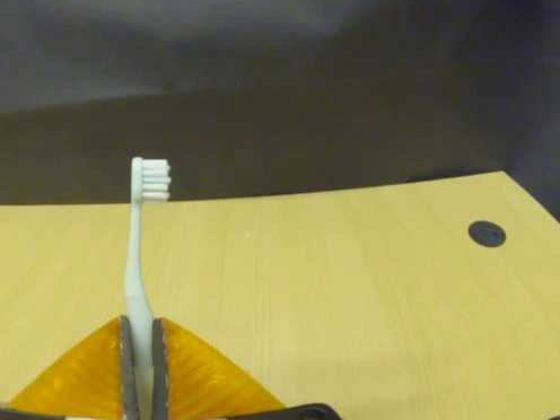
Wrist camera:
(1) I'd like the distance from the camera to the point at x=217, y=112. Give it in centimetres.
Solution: The camera is separated from the point at x=217, y=112 by 40.6cm.
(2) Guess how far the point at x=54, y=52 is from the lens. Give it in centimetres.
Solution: The distance between the lens and the point at x=54, y=52 is 33.5cm.
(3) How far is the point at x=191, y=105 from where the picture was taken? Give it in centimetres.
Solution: Relative to the camera, the point at x=191, y=105 sits at a depth of 39.7cm.
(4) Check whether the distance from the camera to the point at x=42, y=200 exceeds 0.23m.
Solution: Yes
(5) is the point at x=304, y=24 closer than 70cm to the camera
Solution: Yes
